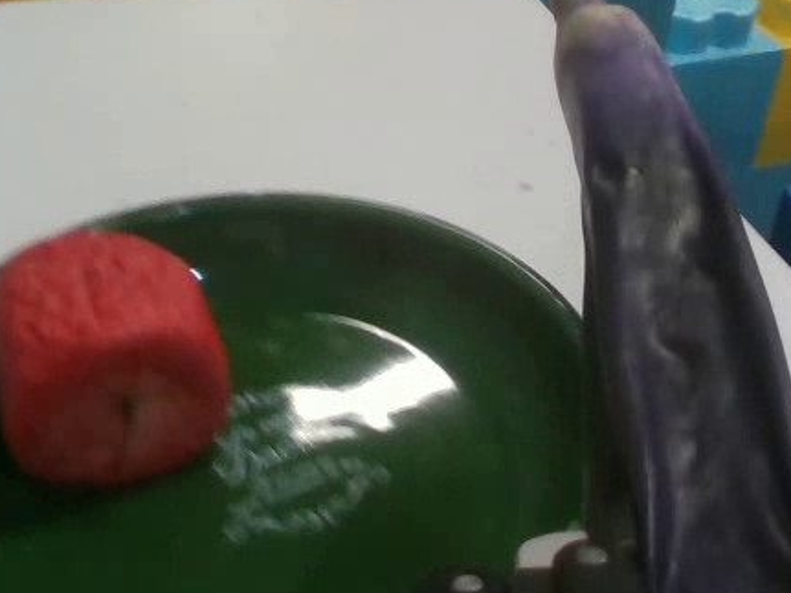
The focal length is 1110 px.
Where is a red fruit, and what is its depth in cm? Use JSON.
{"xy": [103, 336], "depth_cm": 30.3}
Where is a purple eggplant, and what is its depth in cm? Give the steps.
Pixel: (698, 426)
Edge pixels: (587, 342), (771, 315)
Apparent size = sqrt((771 - 587)**2 + (342 - 315)**2) = 186 px
Real size ~ 2.9 cm
Distance = focal length * real size / apparent size = 1110 * 2.9 / 186 = 17.3 cm
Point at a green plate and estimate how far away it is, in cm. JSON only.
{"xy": [401, 445], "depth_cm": 36.3}
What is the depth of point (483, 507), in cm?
34.4
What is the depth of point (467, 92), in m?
0.554
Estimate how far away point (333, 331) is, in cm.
39.8
